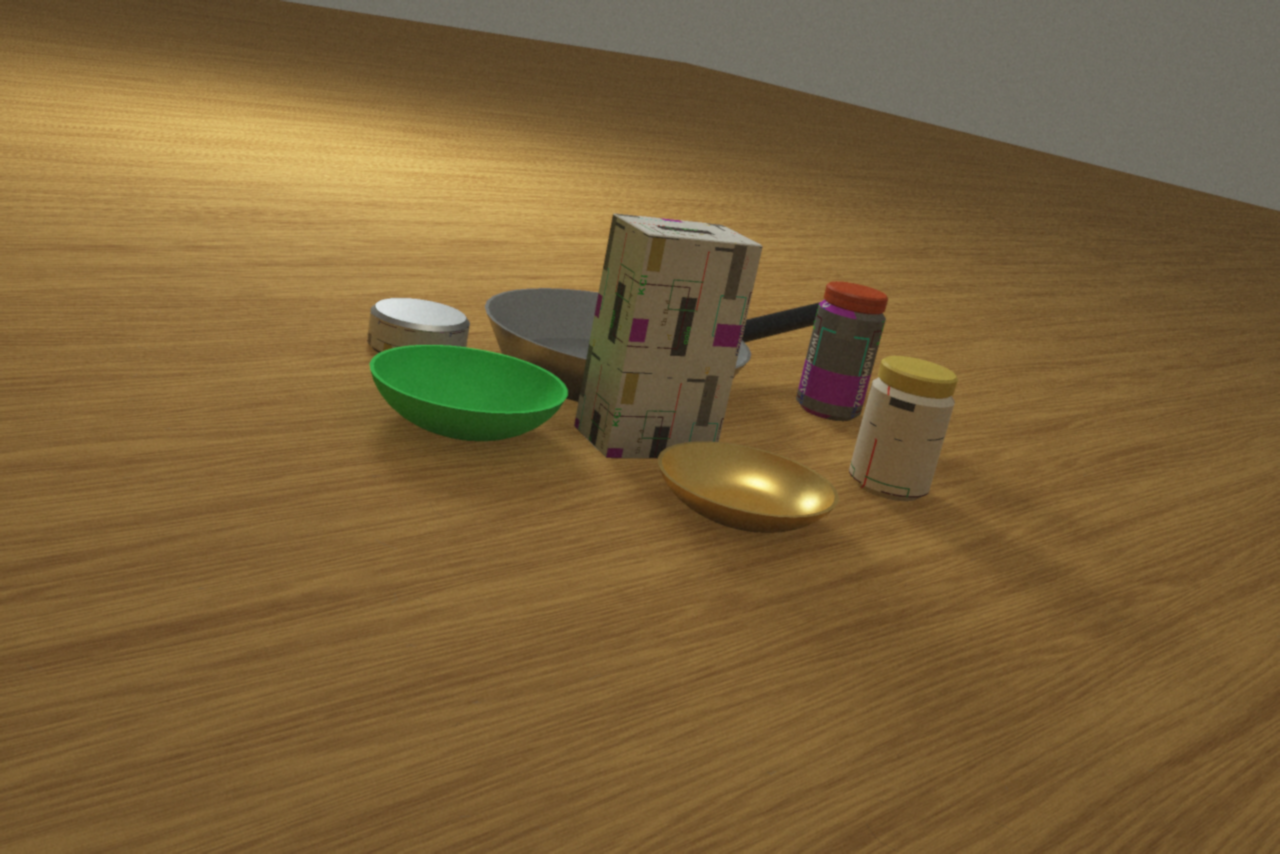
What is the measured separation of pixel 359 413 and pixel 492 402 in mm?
107

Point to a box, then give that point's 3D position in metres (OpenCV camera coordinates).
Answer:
(665, 334), at (0.018, -0.067, 0.894)

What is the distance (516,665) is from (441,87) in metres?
2.787

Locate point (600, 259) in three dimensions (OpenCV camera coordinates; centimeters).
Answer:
(-5.0, -21.3, 156.9)

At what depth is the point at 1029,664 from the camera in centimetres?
72.9

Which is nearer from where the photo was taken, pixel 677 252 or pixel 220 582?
pixel 220 582

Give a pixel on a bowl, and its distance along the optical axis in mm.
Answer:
[746,486], 898 mm

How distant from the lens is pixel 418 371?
954 millimetres

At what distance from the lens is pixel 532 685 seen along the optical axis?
60.5 centimetres

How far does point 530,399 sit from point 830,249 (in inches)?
44.22

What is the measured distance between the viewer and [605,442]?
914 mm

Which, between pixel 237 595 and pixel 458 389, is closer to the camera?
pixel 237 595

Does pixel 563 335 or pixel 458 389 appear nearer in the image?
pixel 458 389

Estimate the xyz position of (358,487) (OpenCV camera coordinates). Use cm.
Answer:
(-17.9, 3.8, 78.3)

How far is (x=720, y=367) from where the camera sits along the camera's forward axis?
926 mm

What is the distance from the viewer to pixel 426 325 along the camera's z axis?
102.6 cm

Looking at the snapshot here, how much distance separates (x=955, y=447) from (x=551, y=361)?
37.6 centimetres

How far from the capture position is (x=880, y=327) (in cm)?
108.7

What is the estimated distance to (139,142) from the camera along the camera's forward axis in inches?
67.62
